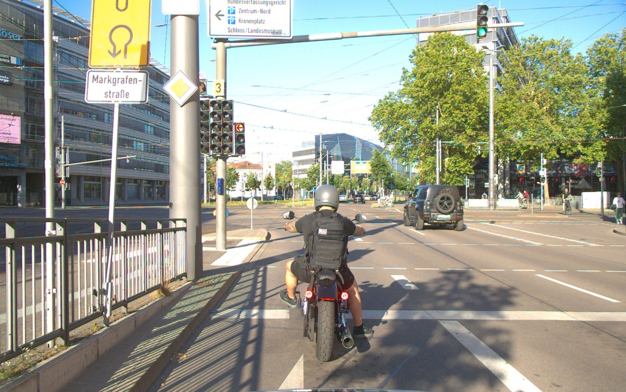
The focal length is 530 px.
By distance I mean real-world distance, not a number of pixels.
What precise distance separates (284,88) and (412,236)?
783cm

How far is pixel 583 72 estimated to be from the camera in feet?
208

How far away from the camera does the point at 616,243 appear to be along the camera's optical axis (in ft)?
57.4

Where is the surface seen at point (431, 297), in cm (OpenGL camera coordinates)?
(172, -150, -796)

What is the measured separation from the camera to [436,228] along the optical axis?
23.7m

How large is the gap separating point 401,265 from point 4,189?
244ft

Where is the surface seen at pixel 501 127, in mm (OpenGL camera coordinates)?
(23566, 7953, -67442)

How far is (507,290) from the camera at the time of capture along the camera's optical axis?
8549mm

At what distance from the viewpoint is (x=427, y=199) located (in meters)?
22.3

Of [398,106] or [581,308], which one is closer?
[581,308]

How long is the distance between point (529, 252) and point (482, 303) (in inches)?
308

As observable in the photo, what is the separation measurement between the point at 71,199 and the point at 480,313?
3117 inches

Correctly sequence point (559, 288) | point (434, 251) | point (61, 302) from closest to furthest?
point (61, 302) → point (559, 288) → point (434, 251)

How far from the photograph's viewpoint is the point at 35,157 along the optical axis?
72318 millimetres

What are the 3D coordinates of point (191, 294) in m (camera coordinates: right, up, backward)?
(-1.78, -1.36, -7.42)

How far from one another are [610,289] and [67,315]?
832cm

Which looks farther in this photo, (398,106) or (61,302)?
(398,106)

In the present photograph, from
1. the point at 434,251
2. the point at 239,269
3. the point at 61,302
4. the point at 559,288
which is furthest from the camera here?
the point at 434,251

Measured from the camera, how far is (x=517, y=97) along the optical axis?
64568mm

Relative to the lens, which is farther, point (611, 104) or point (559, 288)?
point (611, 104)

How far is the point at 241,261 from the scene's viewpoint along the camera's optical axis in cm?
1169

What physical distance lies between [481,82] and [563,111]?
10.0 metres

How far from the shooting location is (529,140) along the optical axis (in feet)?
196
